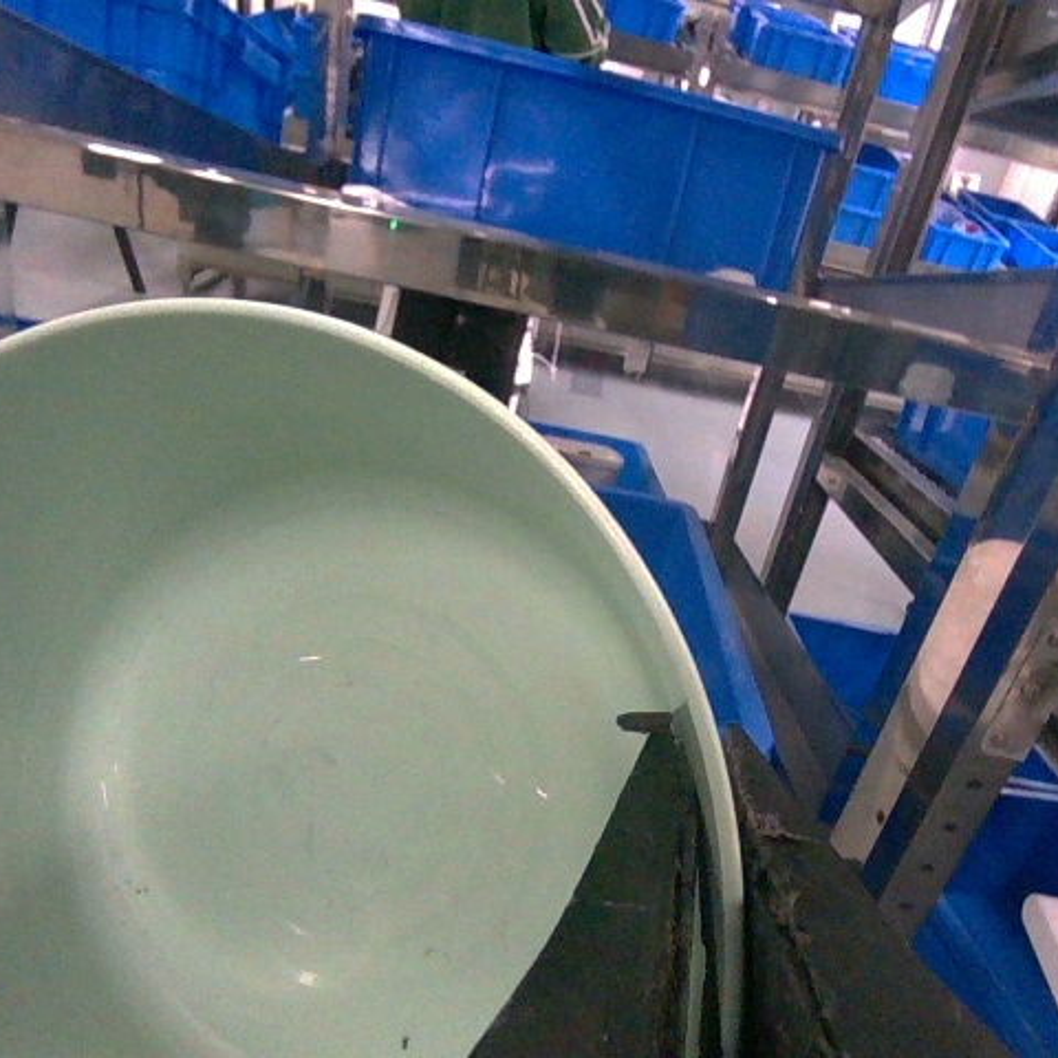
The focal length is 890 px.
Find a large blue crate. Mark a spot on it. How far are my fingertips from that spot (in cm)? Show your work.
Where the fingertips would meet: pixel (691, 746), depth ~ 10.1 cm
Large blue crate: pixel (552, 148), depth ~ 83.7 cm
Ahead = object depth - fingertip depth = 83.7 - 10.1 = 73.6 cm
Right of the fingertips ~ -6.6 cm
Down from the fingertips ~ -40.1 cm
Distance = sqrt(ahead**2 + right**2 + down**2) = sqrt(73.6**2 + (-6.6)**2 + (-40.1)**2) = 84.1 cm
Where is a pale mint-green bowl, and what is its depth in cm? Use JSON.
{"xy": [274, 640], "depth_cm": 12.9}
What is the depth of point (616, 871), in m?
0.073
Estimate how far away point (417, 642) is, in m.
0.122
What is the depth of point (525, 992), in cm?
6.3
